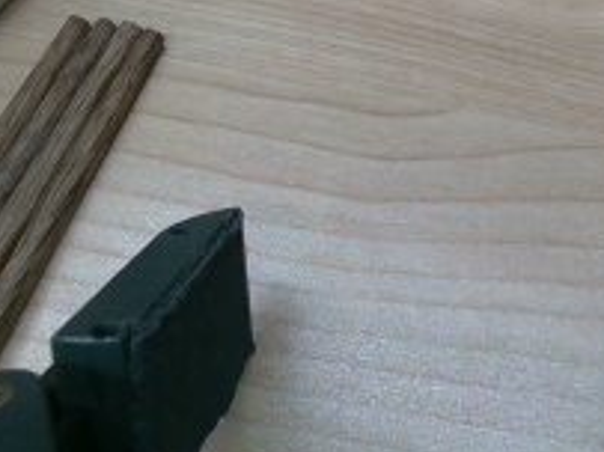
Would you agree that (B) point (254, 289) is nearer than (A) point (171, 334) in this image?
No

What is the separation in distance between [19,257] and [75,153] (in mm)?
21

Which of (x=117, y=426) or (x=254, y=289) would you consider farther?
(x=254, y=289)

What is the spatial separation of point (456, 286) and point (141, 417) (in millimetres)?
58

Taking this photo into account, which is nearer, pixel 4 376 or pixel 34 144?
pixel 4 376

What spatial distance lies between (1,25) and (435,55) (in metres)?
0.09

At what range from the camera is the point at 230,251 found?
0.08m

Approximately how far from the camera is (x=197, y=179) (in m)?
0.12

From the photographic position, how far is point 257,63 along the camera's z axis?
13.4 centimetres

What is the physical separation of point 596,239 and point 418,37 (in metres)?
0.06

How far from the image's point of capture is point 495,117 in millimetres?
119

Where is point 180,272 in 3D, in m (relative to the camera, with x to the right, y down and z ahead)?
(-0.013, 0.005, 0.075)

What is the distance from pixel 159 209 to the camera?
12.2 cm

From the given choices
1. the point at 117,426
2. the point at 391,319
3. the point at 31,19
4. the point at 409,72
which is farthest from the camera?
the point at 31,19

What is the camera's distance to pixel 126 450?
6.6 centimetres

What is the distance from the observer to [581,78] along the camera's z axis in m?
0.12

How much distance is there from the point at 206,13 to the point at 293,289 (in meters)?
0.07

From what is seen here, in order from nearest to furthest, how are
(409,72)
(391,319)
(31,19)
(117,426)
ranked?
(117,426)
(391,319)
(409,72)
(31,19)

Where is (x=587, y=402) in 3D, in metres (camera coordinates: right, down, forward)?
(0.044, 0.027, 0.094)

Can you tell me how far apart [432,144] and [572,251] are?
0.03 m

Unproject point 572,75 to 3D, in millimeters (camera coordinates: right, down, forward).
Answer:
(54, -30, 121)

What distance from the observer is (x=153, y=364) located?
2.60 inches

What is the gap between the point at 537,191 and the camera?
4.36 inches
